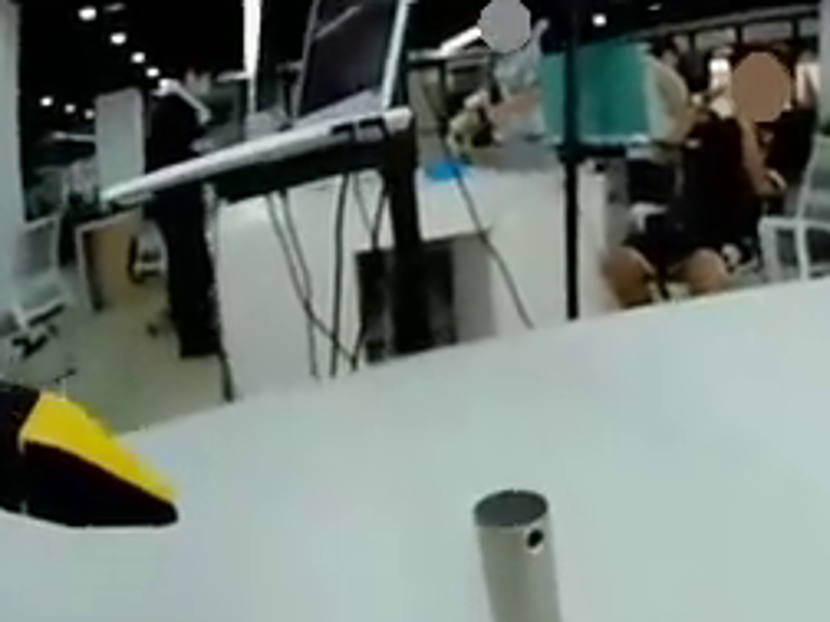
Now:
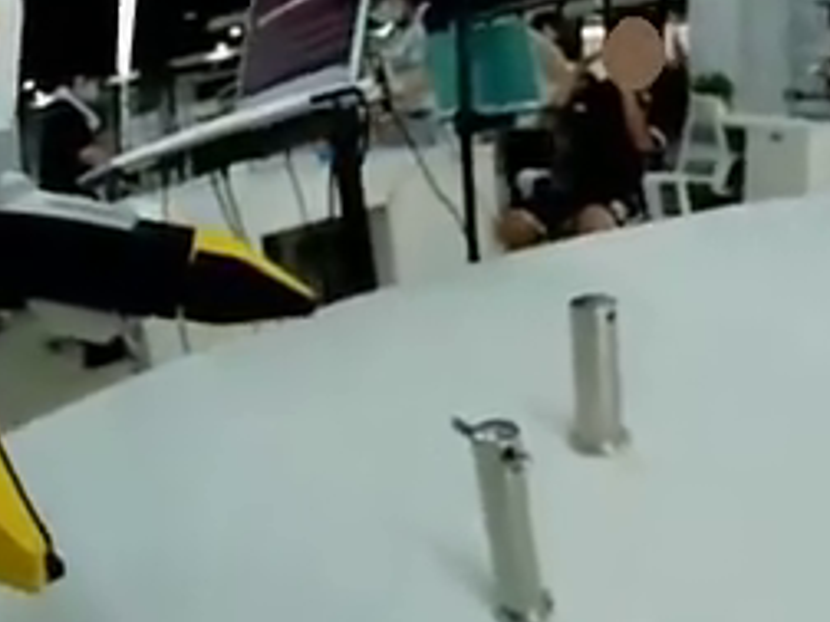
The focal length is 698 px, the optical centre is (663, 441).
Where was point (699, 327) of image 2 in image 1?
[744, 475]
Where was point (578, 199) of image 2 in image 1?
[689, 240]
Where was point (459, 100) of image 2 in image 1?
[565, 128]
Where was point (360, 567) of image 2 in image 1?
out of view
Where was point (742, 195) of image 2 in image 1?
out of view
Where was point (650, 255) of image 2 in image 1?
[719, 342]
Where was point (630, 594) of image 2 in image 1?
out of view
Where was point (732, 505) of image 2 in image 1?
out of view
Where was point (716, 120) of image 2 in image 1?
out of view
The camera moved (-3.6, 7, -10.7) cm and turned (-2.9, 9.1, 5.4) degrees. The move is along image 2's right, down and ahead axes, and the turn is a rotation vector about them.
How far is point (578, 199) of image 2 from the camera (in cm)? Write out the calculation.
Match in image 1: (689, 240)
Lens distortion: too large to triangulate
Depth ≈ 229.6 cm
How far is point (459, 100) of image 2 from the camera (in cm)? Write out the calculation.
Match in image 1: (565, 128)
Lens distortion: too large to triangulate
Depth ≈ 160.4 cm
